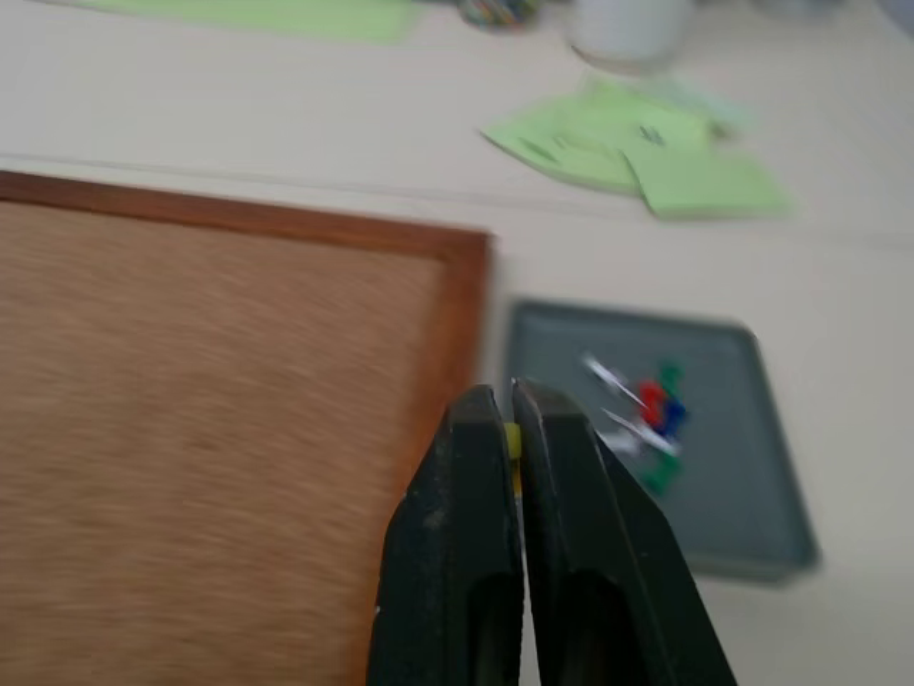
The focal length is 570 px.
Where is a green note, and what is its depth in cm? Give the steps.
Pixel: (683, 182)
Endpoints: (637, 177), (784, 195)
Apparent span = √((784 - 637)² + (195 - 177)²) = 148 px
True span ≈ 8.0 cm
Distance from the camera = focal length · true span / apparent span = 570 · 8.0 / 148 = 30.8 cm
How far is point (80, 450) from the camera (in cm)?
16.3
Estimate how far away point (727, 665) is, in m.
0.053
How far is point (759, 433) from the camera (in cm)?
18.9
